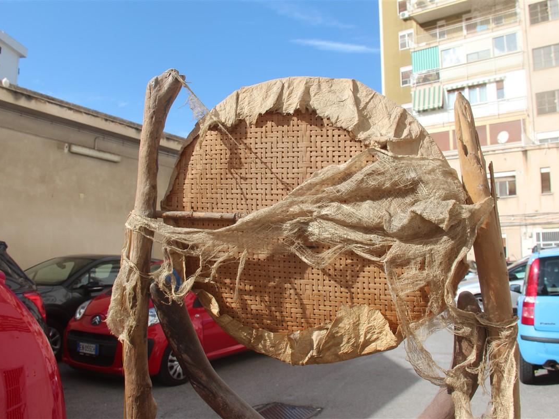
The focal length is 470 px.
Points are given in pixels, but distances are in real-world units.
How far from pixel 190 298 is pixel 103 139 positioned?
680cm

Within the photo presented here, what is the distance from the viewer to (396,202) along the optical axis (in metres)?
1.44

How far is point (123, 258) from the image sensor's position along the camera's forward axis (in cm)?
165

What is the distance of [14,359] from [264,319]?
2.48 feet

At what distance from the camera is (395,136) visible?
147cm

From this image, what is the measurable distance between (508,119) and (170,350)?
26140 mm

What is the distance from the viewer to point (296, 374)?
20.1ft

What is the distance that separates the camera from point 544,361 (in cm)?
527

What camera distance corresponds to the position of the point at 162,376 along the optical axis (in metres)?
5.51

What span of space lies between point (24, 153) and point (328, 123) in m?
9.60

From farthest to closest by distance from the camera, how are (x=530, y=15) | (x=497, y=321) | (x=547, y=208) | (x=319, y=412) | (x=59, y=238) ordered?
1. (x=530, y=15)
2. (x=547, y=208)
3. (x=59, y=238)
4. (x=319, y=412)
5. (x=497, y=321)

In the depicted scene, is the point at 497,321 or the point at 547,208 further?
the point at 547,208

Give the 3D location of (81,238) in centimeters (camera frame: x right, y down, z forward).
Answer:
(-449, 65, 1068)

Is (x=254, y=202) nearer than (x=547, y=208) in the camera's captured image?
Yes

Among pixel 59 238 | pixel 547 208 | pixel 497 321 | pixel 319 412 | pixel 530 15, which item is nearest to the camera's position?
pixel 497 321

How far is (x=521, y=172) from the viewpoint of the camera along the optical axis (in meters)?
22.8

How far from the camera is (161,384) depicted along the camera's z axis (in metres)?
5.67

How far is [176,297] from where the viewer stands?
1568 millimetres

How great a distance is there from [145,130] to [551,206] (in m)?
24.9

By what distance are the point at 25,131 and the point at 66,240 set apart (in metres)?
2.44

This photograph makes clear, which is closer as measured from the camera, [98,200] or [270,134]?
[270,134]

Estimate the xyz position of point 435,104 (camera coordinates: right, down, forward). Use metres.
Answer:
(9.34, -6.31, 28.05)

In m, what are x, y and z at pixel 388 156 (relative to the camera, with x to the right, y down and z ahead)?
(0.33, -0.16, 1.42)
